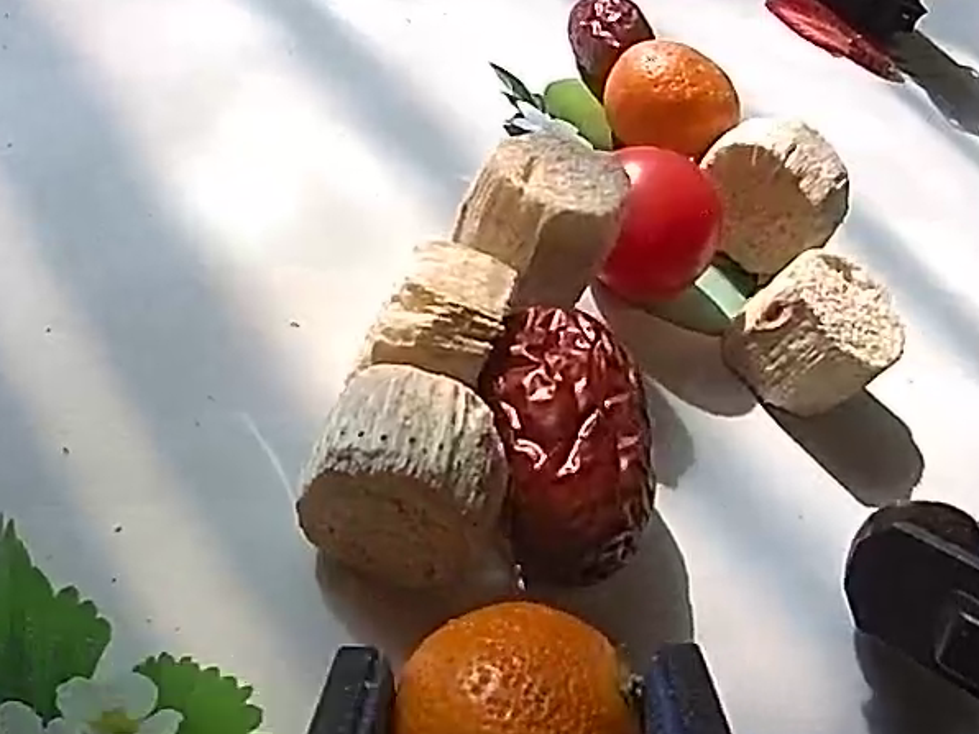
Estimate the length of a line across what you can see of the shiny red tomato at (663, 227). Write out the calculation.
Actual size ≈ 3.2 cm
Endpoints: (649, 308), (677, 151)
Size in pixels = √((677 − 649)² + (308 − 151)²) = 159 px
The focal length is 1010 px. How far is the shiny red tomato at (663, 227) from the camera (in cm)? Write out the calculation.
Depth = focal length × actual size / size in pixels = 1010 × 3.2 / 159 = 20.3 cm
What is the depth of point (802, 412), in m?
0.20
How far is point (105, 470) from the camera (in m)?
0.14
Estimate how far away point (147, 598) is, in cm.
13.3
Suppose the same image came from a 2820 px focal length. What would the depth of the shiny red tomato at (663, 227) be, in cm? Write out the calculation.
Depth = focal length × actual size / size in pixels = 2820 × 3.2 / 159 = 56.8 cm
